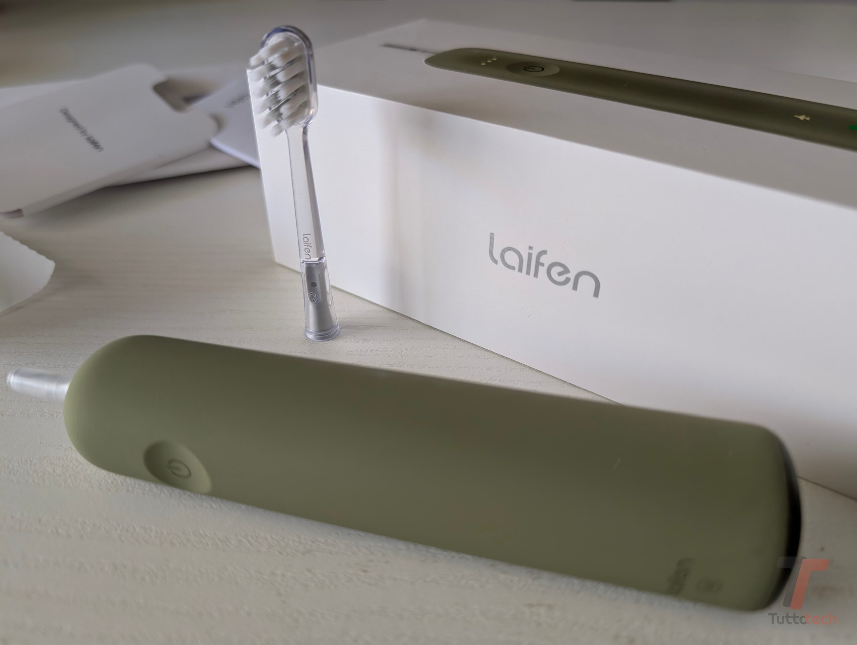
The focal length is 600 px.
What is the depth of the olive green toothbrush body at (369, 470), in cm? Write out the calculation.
Opposite edges: (35, 389), (800, 516)
Real span ≈ 16.0 cm
Span in pixels = √((800 − 35)² + (516 − 389)²) = 775 px
Depth = focal length × real span ÷ span in pixels = 600 × 16.0 ÷ 775 = 12.4 cm
